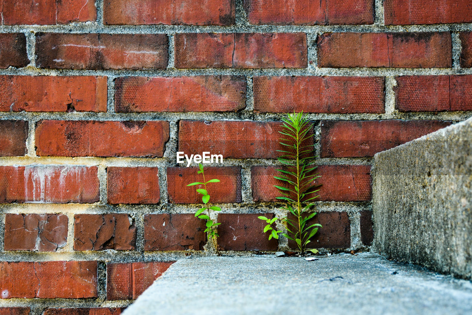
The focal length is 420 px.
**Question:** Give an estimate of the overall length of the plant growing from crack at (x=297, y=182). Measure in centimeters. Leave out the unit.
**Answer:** 20.7

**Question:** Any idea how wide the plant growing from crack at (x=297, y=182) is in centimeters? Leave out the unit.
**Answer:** 6.0

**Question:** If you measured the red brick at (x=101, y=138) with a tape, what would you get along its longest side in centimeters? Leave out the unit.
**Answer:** 20.2

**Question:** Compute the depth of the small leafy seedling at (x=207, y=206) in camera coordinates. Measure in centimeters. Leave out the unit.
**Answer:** 63.2

